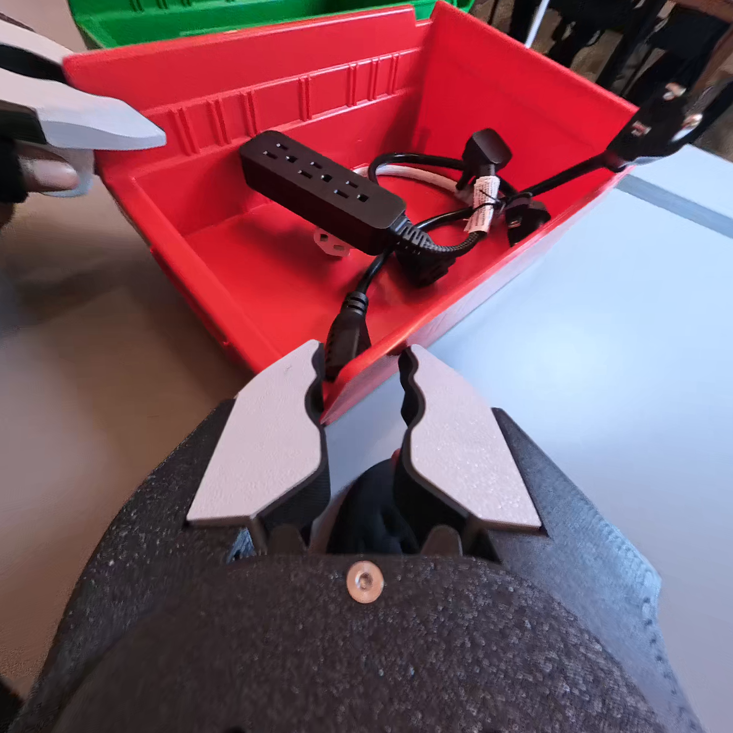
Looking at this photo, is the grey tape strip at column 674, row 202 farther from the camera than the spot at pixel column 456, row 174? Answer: yes
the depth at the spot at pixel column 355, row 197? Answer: 19.9 cm
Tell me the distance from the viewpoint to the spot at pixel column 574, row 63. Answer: 230.3 cm
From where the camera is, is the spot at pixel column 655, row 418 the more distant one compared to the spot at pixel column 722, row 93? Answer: no
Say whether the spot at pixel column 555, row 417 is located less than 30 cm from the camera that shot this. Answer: yes
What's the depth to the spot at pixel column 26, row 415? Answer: 17.1 cm
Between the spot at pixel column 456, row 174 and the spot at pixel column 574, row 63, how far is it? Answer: 324.0 cm
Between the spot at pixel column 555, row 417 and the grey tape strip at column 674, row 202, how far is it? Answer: 34.9 cm
